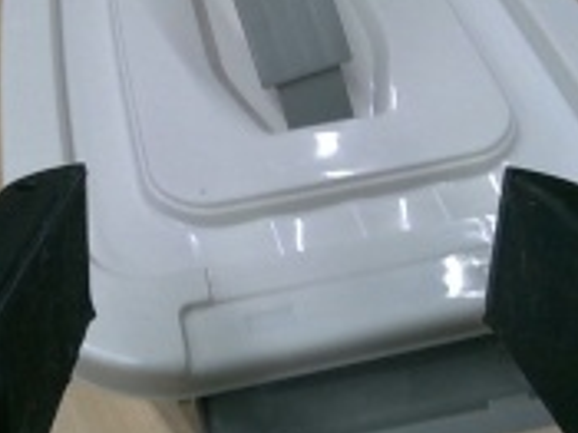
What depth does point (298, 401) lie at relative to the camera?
0.171 m

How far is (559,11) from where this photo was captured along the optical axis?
21.2cm

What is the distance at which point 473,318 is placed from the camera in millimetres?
161

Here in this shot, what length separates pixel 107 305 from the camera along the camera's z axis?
154 mm

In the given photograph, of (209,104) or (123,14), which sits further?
(123,14)

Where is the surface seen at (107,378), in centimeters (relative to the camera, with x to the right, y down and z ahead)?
(-3.8, 3.4, 15.0)

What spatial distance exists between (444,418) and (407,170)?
5.8 cm

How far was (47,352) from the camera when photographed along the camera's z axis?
0.266ft

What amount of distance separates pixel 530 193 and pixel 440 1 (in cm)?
13.7

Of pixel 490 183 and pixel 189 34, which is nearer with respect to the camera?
pixel 490 183

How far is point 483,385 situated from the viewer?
0.575ft

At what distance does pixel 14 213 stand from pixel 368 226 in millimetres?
106

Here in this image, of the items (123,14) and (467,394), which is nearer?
(467,394)

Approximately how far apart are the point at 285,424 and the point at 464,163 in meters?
0.076

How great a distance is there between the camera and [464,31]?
21.0 centimetres

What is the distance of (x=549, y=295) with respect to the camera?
0.303 feet

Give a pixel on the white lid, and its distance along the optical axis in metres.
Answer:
[315, 64], 0.182 metres

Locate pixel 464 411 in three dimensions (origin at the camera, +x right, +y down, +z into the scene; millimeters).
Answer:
(39, 44, 170)
